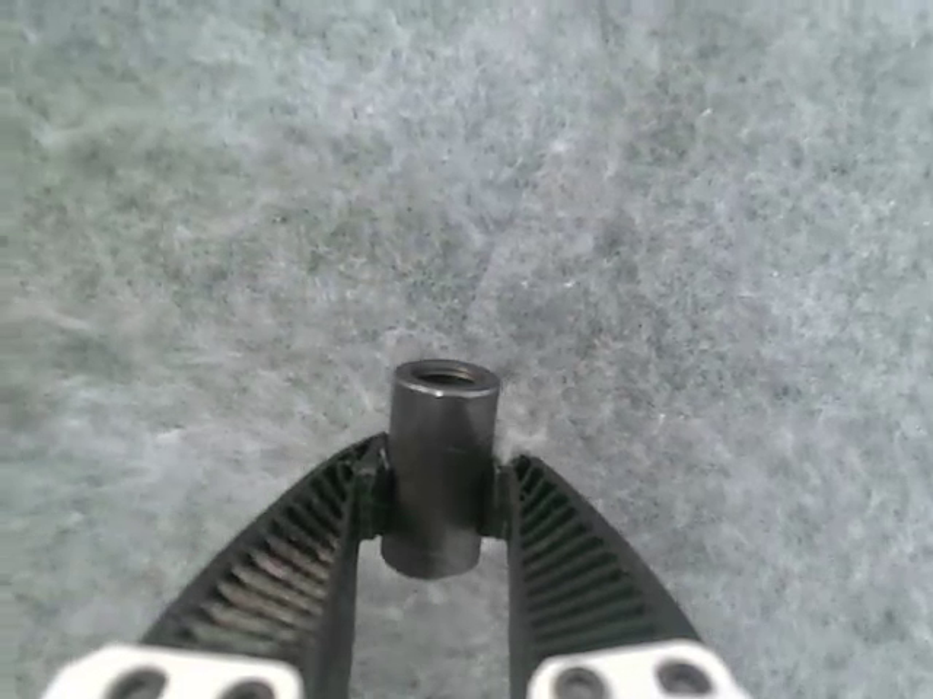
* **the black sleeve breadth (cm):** 1.9
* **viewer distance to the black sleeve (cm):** 11.6
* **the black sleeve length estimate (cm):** 4.1
